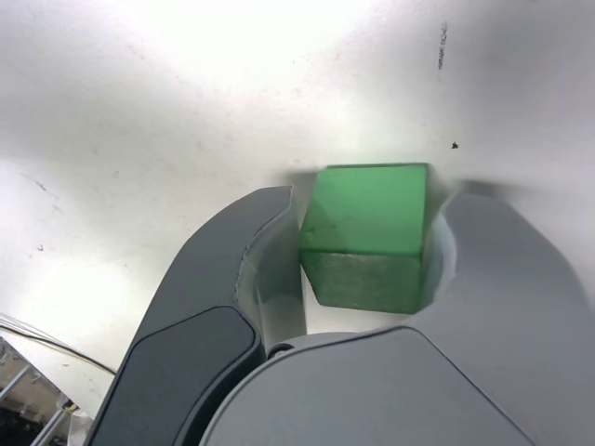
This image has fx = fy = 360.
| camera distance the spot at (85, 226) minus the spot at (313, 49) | 11.1 centimeters. |
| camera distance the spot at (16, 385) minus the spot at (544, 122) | 249.6 centimeters. |
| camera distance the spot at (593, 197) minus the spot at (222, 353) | 5.9 centimeters. |
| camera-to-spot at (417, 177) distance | 12.7 centimeters. |
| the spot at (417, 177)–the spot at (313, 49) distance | 5.6 centimeters. |
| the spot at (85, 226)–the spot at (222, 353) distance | 20.8 centimeters. |
